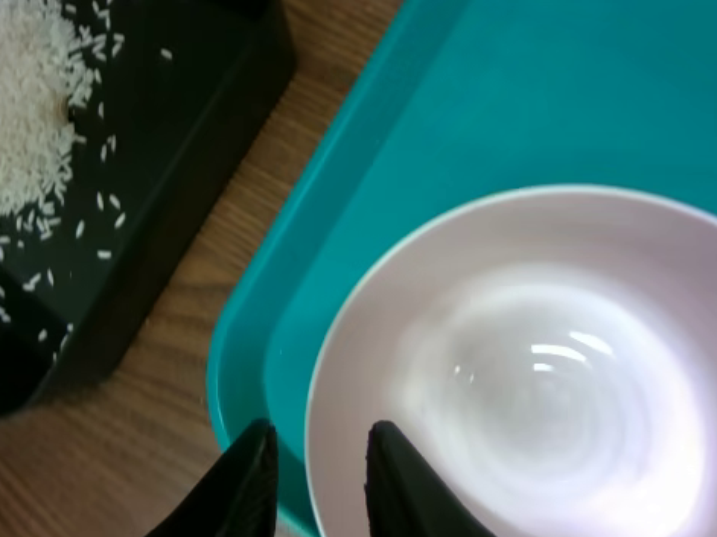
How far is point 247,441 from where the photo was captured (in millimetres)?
81

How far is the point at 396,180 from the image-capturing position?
0.179 metres

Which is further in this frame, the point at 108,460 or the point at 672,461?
the point at 108,460

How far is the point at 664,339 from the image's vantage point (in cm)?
14.0

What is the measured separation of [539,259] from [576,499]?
0.070 meters

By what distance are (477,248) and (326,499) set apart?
7.6 centimetres

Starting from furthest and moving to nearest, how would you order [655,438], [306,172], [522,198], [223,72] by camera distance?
1. [223,72]
2. [306,172]
3. [655,438]
4. [522,198]

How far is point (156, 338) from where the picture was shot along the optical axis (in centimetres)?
19.3

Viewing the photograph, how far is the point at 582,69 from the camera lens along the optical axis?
0.565ft

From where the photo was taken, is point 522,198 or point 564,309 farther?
point 564,309

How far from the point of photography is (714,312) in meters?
0.128

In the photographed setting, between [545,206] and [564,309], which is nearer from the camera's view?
[545,206]

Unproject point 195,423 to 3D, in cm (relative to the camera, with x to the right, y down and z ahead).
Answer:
(-6.2, 5.9, 18.5)

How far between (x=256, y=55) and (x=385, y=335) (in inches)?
4.01

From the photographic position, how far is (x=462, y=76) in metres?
0.180

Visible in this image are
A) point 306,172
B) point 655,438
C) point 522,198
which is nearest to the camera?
point 522,198

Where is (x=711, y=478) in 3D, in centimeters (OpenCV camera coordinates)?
(9.1, 5.5, 13.5)

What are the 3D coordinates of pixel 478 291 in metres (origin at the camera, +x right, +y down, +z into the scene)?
(0.035, 0.007, 0.150)

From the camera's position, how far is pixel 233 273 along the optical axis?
19.0cm

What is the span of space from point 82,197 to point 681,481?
23.5 centimetres

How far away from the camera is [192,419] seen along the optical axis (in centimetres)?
18.5

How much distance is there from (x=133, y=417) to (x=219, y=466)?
0.139 metres

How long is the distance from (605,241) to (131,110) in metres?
0.189
